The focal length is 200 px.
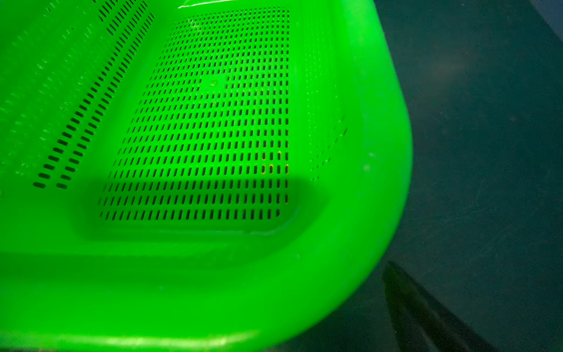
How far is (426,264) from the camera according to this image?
0.452ft

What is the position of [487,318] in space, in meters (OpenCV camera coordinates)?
(0.127, 0.088, 0.122)

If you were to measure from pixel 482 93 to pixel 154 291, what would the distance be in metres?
0.291

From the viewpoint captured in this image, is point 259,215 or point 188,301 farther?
point 259,215

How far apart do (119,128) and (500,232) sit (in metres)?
0.352

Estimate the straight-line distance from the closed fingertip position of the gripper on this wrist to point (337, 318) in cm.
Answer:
6.7

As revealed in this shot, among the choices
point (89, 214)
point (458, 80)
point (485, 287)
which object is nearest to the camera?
point (485, 287)

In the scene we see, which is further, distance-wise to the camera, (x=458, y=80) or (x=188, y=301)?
(x=458, y=80)

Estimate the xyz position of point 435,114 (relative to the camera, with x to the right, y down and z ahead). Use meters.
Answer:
(0.146, -0.045, 0.187)

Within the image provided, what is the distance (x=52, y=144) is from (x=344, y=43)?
237 mm

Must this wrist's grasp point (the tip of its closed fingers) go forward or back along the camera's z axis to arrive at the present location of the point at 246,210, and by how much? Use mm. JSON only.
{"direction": "forward", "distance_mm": 72}

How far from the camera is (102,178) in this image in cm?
19.2

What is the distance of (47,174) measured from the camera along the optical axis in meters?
0.163

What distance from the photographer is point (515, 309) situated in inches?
4.81

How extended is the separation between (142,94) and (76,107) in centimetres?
6.7

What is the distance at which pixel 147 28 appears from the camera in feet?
0.876

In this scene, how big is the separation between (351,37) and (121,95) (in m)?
0.254

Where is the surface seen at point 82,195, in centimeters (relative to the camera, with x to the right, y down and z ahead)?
(-18.2, 2.6, 18.0)

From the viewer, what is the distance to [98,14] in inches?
8.20

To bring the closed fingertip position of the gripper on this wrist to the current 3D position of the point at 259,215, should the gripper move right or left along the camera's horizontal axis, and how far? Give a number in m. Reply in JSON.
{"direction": "left", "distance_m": 0.019}

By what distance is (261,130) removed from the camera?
199 millimetres

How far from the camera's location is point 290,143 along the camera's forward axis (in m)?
0.191

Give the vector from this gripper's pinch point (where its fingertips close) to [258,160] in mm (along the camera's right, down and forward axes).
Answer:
(-22, -55, 90)

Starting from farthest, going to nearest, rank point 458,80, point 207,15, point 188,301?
point 207,15 > point 458,80 > point 188,301

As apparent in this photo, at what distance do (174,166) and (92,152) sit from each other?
0.267 ft

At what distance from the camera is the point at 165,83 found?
0.797 feet
